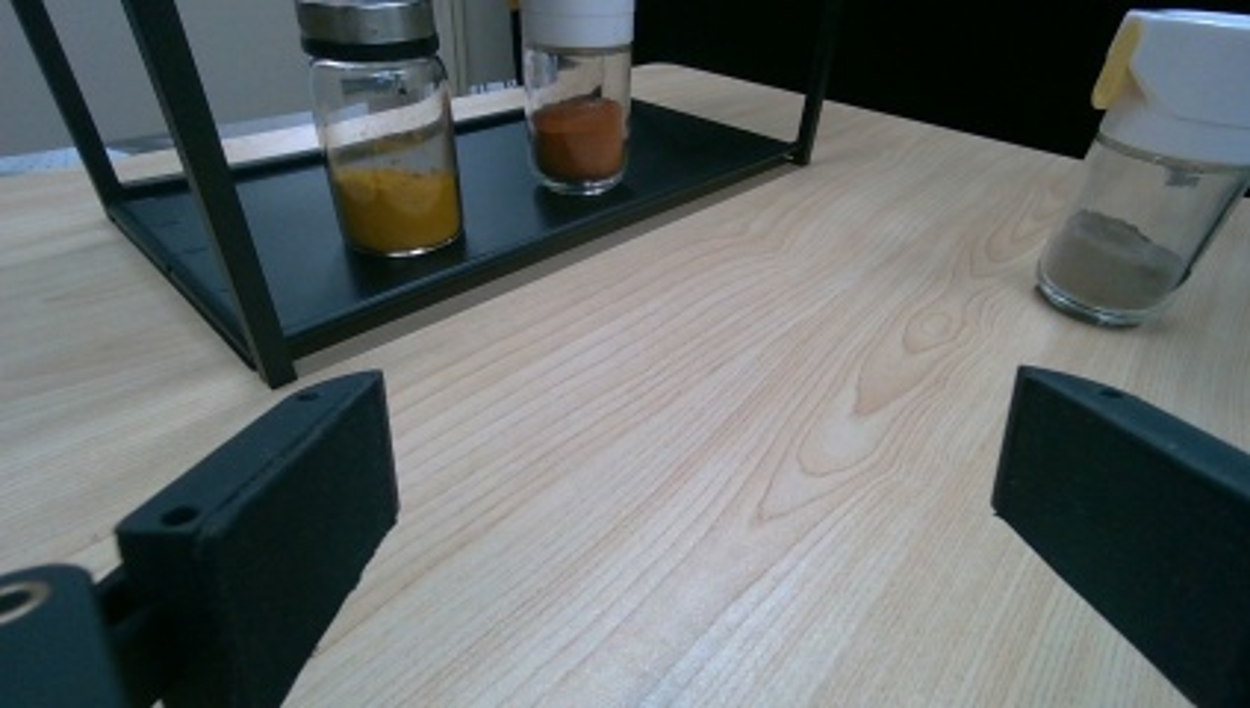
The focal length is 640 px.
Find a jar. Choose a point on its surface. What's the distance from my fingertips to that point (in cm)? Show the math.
Where the fingertips would meet: pixel (679, 397), depth ≈ 11.4 cm
Jar: pixel (369, 36), depth ≈ 25.7 cm
Ahead = object depth - fingertip depth = 25.7 - 11.4 = 14.3 cm
Right of the fingertips ≈ -11.3 cm
Down from the fingertips ≈ -13.6 cm
Distance = √(ahead² + right² + down²) = √(14.3² + (-11.3)² + (-13.6)²) = 22.7 cm
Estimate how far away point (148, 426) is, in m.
0.229
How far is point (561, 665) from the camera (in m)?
0.160
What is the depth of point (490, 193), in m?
0.401
